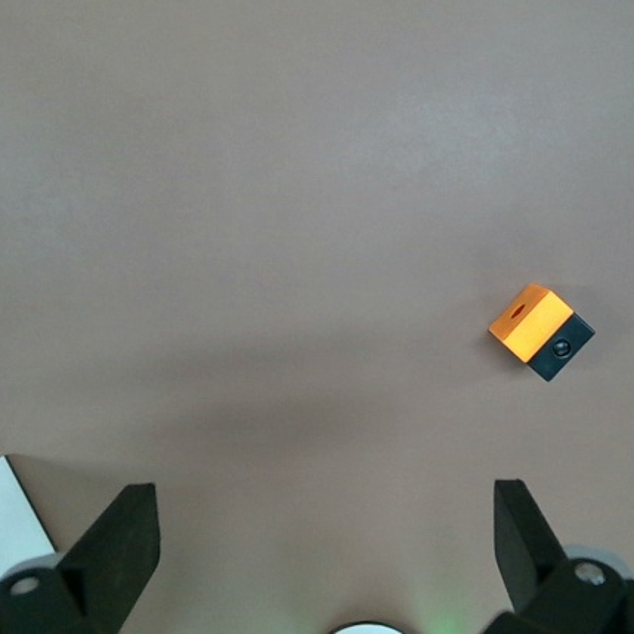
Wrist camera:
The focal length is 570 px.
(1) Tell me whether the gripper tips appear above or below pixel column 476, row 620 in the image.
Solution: above
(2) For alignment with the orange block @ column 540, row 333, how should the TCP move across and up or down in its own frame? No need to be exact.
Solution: right by 19 centimeters, then down by 4 centimeters
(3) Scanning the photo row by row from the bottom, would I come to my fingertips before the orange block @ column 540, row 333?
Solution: yes
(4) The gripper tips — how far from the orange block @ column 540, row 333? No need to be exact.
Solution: 45 centimeters
